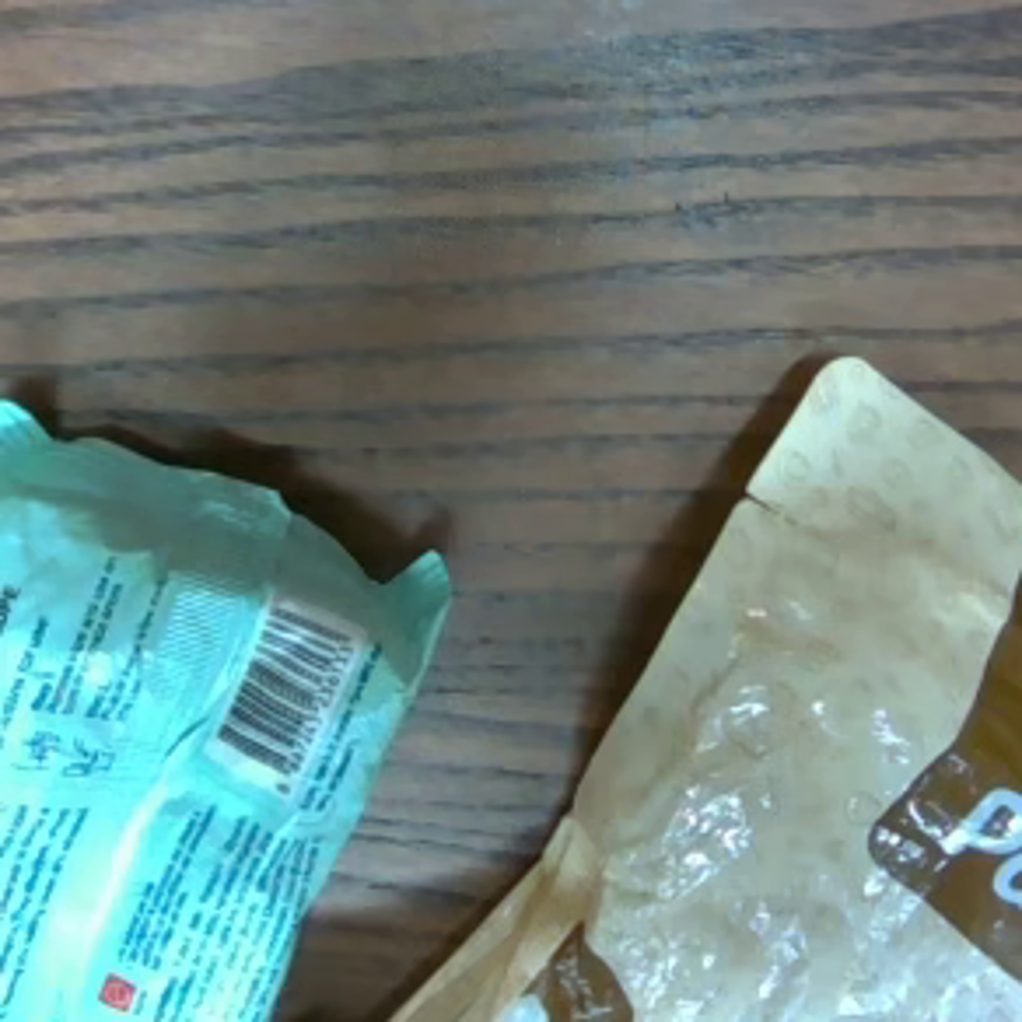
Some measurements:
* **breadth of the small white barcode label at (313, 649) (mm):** 15
